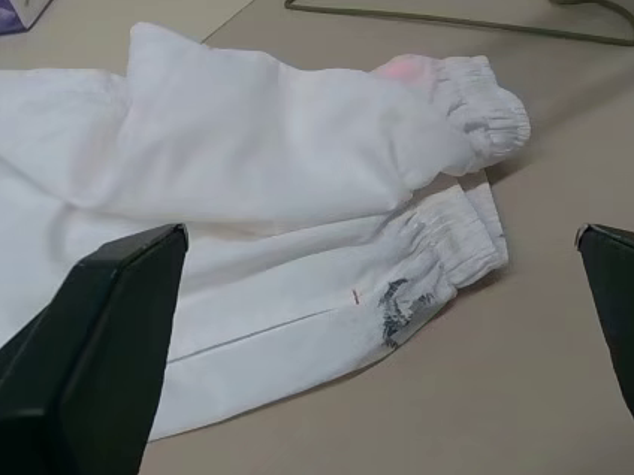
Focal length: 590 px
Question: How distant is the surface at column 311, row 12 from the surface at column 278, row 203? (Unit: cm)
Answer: 24 cm

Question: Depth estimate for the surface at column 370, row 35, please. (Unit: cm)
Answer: 43 cm

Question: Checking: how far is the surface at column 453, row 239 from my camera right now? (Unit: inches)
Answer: 11 in

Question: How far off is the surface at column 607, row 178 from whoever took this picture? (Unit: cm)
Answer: 29 cm

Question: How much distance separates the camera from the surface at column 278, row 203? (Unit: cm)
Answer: 29 cm

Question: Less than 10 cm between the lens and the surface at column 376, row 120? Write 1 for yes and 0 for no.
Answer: 0

